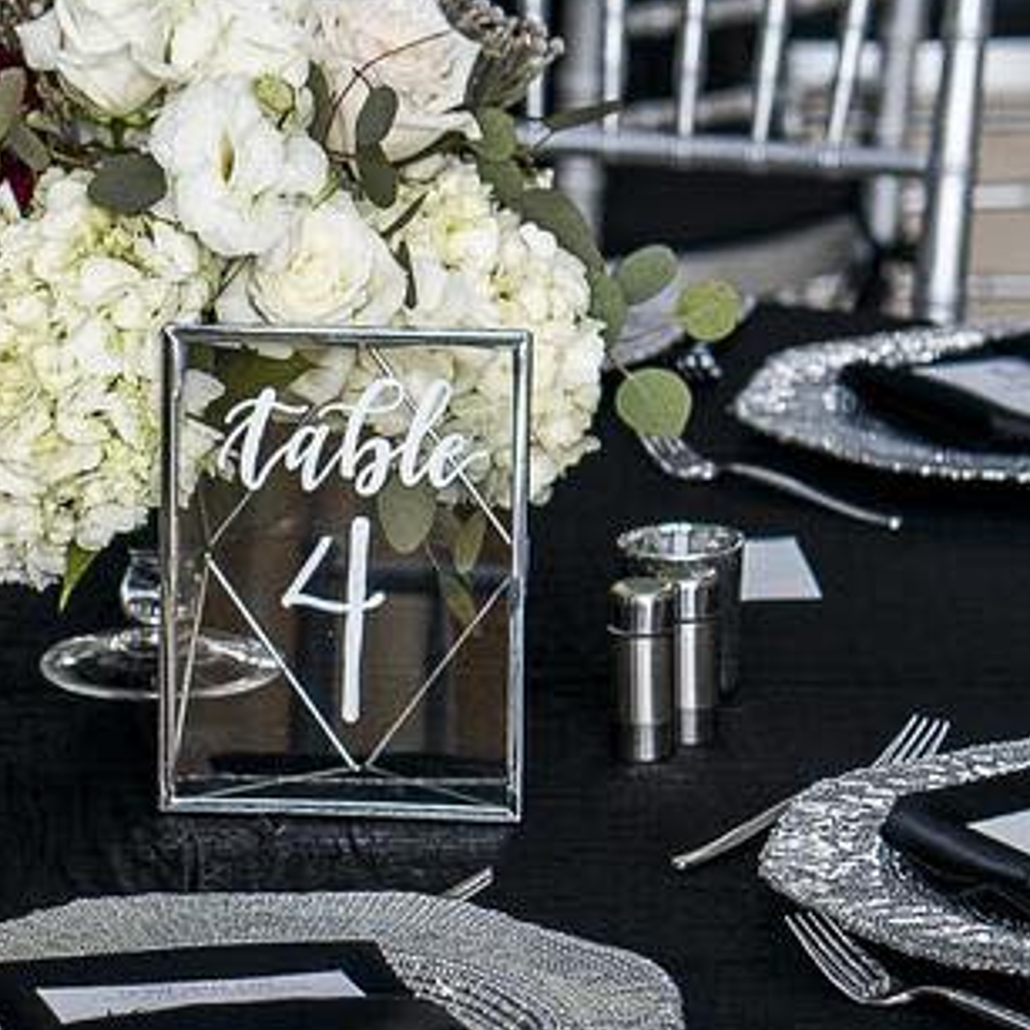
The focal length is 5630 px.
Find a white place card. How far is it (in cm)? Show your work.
Location: (192, 994)
Opposite edges: (41, 1001), (360, 984)
Size in the image = √((360 - 41)² + (1001 - 984)²) = 319 px
Physical size ≈ 12.4 cm
Depth = focal length × physical size / size in the image = 5630 × 12.4 / 319 = 218.8 cm
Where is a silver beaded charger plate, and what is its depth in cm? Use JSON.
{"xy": [434, 951], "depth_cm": 225.6}
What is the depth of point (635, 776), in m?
2.479
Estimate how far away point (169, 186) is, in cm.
234.5
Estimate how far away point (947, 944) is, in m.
2.270
